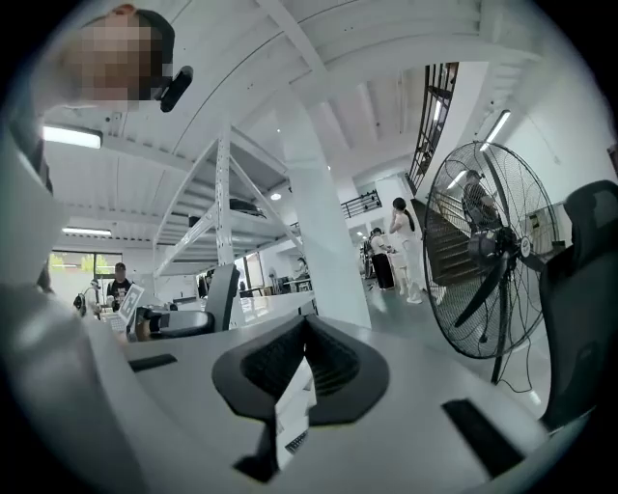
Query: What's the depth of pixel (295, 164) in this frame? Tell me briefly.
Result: 87.3 cm from the camera.
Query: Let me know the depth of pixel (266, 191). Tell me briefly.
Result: Around 115.8 cm.
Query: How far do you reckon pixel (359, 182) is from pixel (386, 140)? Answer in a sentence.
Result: It comes to 226.9 cm.
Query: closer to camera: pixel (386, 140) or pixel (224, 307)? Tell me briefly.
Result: Should be pixel (224, 307).
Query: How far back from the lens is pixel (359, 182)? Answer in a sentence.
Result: Pixel (359, 182) sits about 615.0 cm away.
